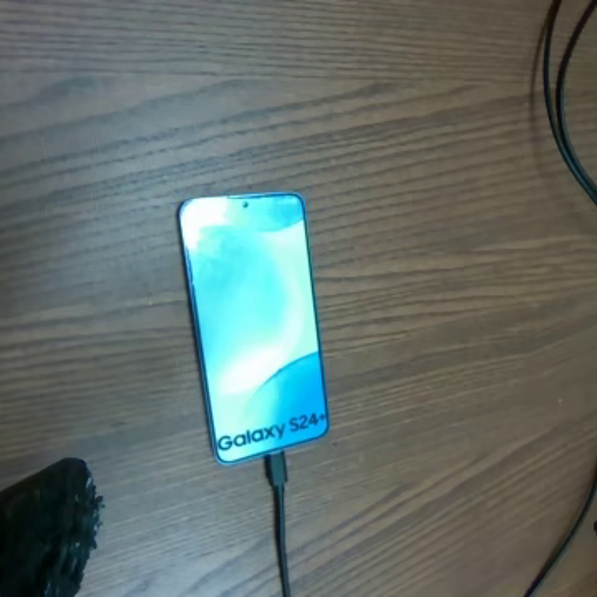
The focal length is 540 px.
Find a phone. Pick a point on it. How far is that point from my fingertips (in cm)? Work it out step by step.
Where the fingertips would meet: at (353, 490), depth ~ 9.5 cm
Phone: at (246, 247), depth ~ 31.8 cm
Forward = object depth - fingertip depth = 31.8 - 9.5 = 22.3 cm
Right of the fingertips ~ -6.6 cm
Down from the fingertips ~ -6.4 cm
Total distance = sqrt(forward**2 + right**2 + down**2) = sqrt(22.3**2 + (-6.6)**2 + (-6.4)**2) = 24.1 cm
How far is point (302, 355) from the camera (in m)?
0.34
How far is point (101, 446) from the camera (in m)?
0.30
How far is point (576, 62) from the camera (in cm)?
44.5
